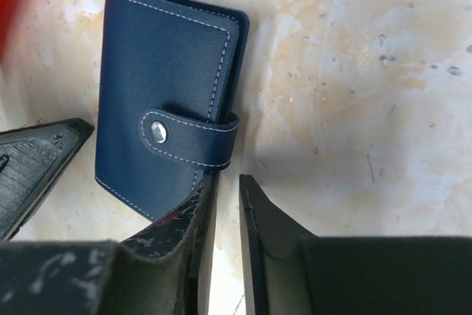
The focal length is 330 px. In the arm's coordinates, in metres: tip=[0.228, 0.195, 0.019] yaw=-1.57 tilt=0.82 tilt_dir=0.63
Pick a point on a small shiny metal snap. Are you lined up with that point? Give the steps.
Small shiny metal snap: pixel (157, 129)
Spot straight below the gripper: (238, 174)
Gap right in the image ≈ -0.024 m
Gap up in the image ≈ 0.023 m
Image right, in the arm's axes = (cos(yaw), sin(yaw)) = (cos(-1.57), sin(-1.57)) = (0.001, -1.000)
Image up, in the arm's axes = (-sin(yaw), cos(yaw)) = (1.000, 0.001)
Move = gap right × image right + gap up × image up = -0.024 × (0.001, -1.000) + 0.023 × (1.000, 0.001) = (0.023, 0.024) m
Target = tip + move = (0.228, 0.195) + (0.023, 0.024) = (0.251, 0.219) m
Length of the move = √(0.023² + 0.024²) = 0.033 m
Lined up (within 0.02 m)? 0.033 ≥ 0.02, so no
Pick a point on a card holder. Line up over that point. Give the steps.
Card holder: pixel (173, 37)
Spot straight below the gripper: (238, 174)
Gap right in the image ≈ -0.019 m
Gap up in the image ≈ 0.061 m
Image right, in the arm's axes = (cos(yaw), sin(yaw)) = (cos(-1.57), sin(-1.57)) = (0.001, -1.000)
Image up, in the arm's axes = (-sin(yaw), cos(yaw)) = (1.000, 0.001)
Move = gap right × image right + gap up × image up = -0.019 × (0.001, -1.000) + 0.061 × (1.000, 0.001) = (0.061, 0.019) m
Target = tip + move = (0.228, 0.195) + (0.061, 0.019) = (0.289, 0.214) m
Length of the move = √(0.061² + 0.019²) = 0.064 m
Lined up before moving (within 0.02 m)? 0.064 ≥ 0.02, so no
